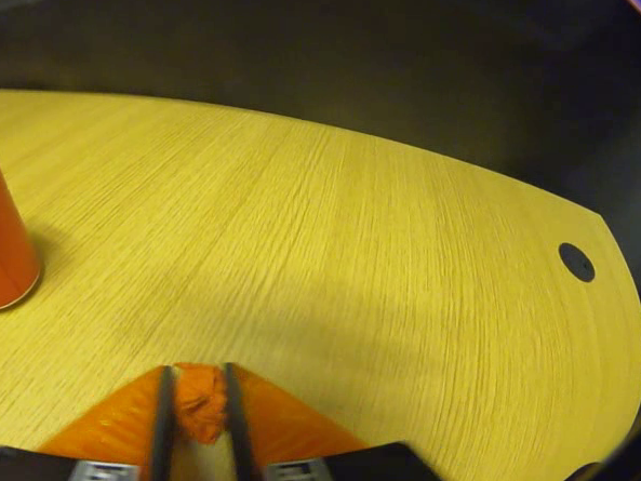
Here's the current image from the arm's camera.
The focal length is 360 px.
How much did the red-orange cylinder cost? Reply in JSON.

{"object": "red-orange cylinder", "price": null, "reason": "The price can't be told from the photo."}

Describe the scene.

A gripper with orange fingers is held over a light, yellowish wood-grain surface, with a small crumpled orange item between the fingers. Part of a red-orange cylindrical object stands at the left edge. A round black disc is set in the surface on the right, and the background is dark.

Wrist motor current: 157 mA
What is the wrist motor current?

The wrist motor current is 157 mA.

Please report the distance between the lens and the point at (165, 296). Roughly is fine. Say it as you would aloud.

Seventeen centimetres.

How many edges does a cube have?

Twelve edges

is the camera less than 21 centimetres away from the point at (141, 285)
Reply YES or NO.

YES.

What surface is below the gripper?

It is a light, yellowish surface with a wood grain.

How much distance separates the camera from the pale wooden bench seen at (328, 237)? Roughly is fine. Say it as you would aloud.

Twenty-three centimetres.

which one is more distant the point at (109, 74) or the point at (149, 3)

The point at (109, 74).

